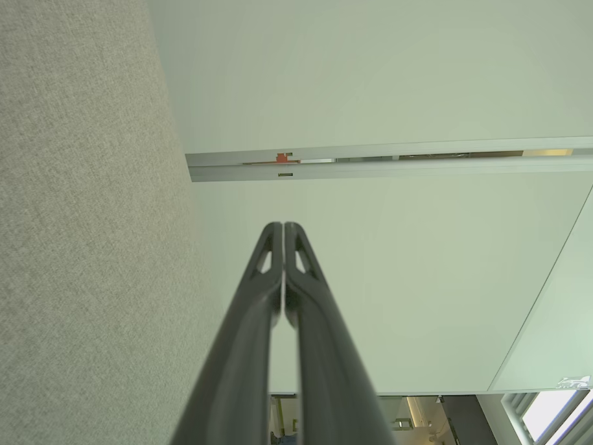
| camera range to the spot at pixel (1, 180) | 14 cm |
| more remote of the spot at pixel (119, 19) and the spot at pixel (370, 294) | the spot at pixel (370, 294) |
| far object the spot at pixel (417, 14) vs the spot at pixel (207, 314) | the spot at pixel (417, 14) |
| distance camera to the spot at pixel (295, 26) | 58 cm |
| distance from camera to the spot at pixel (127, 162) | 25 cm |
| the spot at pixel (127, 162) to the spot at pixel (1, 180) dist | 12 cm |
